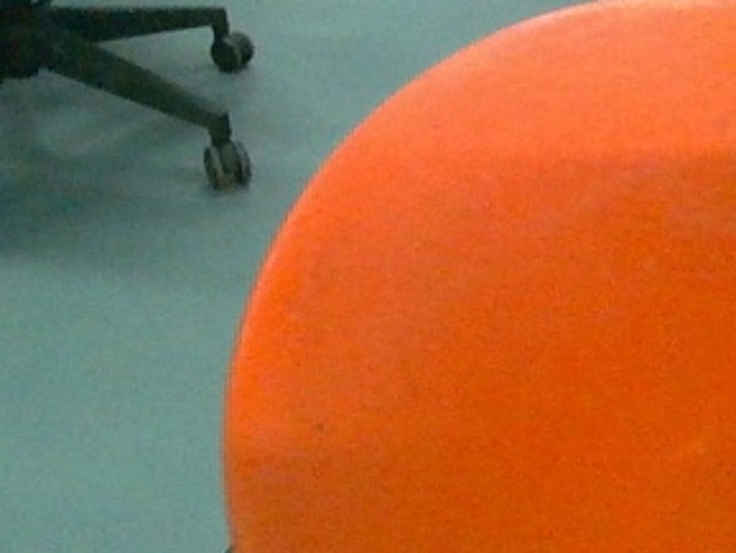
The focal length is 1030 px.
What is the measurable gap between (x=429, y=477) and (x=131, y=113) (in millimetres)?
1502

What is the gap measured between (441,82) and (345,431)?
3.0 cm

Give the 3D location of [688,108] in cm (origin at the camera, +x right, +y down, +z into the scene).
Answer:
(2.4, -1.3, 7.5)

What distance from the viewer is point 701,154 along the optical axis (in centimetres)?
7.2

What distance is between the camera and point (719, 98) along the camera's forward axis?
75 mm

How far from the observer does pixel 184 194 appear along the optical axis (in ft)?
4.301

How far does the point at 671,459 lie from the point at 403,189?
1.08 inches

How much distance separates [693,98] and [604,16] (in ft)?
0.040

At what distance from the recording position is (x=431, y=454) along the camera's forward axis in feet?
0.230

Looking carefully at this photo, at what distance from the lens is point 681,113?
75 millimetres

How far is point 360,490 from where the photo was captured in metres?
0.071

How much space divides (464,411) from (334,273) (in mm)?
14

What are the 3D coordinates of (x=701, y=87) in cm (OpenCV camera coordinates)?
(2.5, -1.4, 7.6)

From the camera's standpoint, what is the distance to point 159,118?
1493 millimetres

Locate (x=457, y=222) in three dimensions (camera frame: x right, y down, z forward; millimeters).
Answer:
(6, -4, 75)

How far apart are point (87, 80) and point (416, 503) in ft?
4.452

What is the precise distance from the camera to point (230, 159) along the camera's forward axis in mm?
1294

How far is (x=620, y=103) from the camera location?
0.250ft
